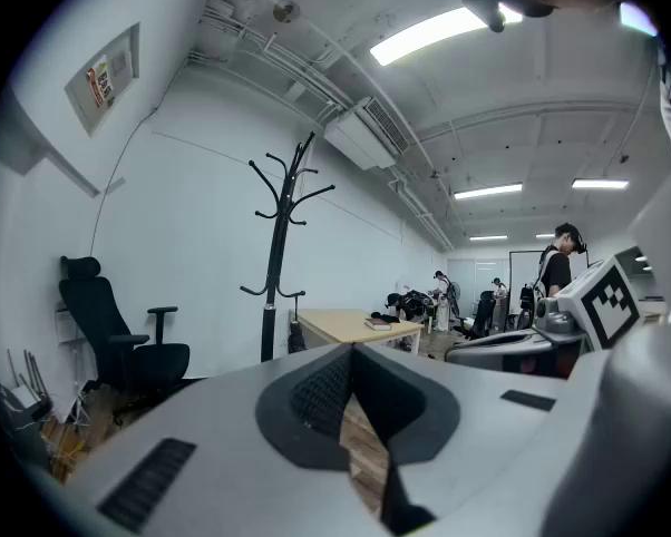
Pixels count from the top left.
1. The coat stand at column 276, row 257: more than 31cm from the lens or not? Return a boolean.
True
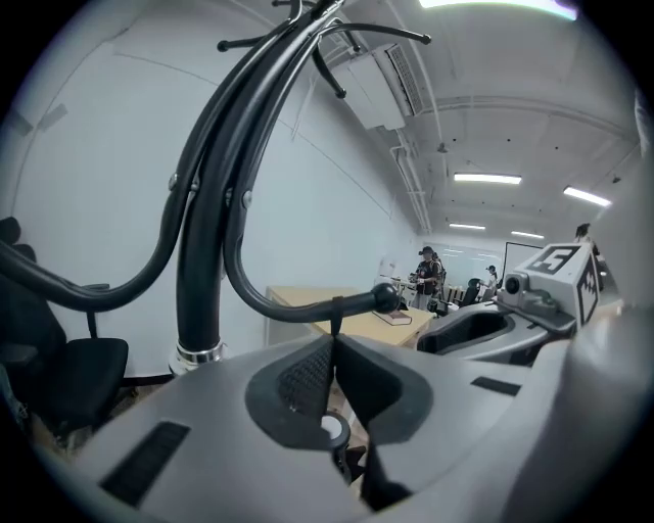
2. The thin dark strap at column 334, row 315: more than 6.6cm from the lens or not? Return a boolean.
True
